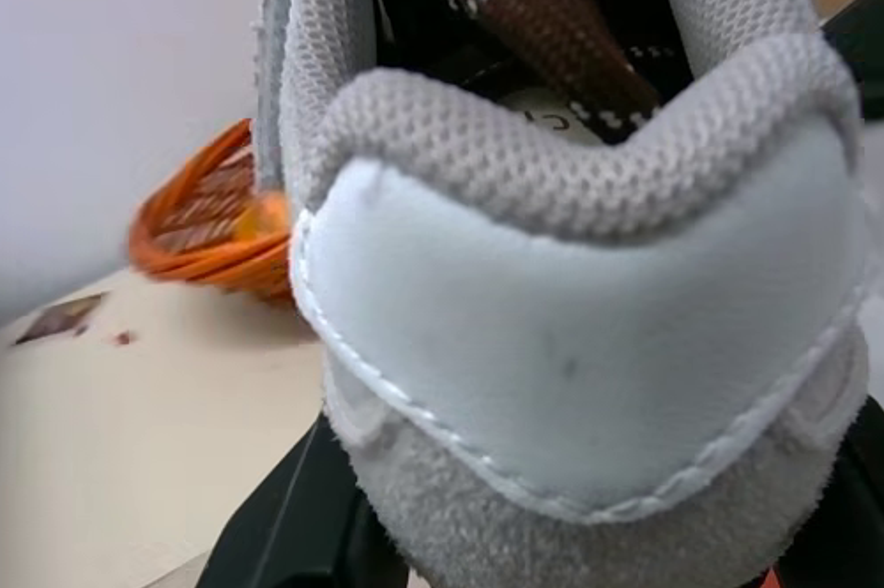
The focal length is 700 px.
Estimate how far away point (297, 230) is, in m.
0.062
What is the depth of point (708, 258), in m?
0.052
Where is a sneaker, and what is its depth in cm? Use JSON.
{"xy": [582, 265], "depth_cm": 5.1}
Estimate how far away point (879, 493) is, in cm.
6.6
